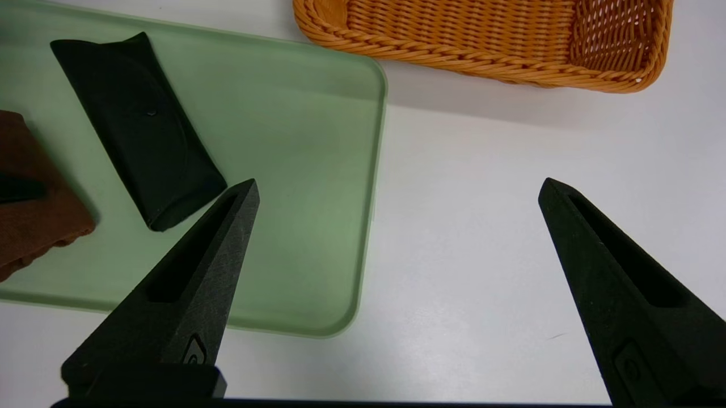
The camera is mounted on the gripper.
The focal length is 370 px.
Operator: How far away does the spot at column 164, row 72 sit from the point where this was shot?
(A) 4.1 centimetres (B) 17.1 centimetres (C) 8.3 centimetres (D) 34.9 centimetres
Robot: (D) 34.9 centimetres
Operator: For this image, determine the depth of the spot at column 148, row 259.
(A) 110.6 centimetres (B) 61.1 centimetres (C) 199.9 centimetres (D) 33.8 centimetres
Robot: (D) 33.8 centimetres
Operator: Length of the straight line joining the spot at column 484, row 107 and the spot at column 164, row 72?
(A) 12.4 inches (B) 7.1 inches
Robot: (A) 12.4 inches
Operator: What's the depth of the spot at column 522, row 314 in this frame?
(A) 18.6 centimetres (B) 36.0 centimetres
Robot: (B) 36.0 centimetres
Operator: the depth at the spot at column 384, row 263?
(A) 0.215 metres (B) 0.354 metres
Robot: (B) 0.354 metres
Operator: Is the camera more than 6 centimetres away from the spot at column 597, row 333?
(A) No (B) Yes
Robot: (B) Yes
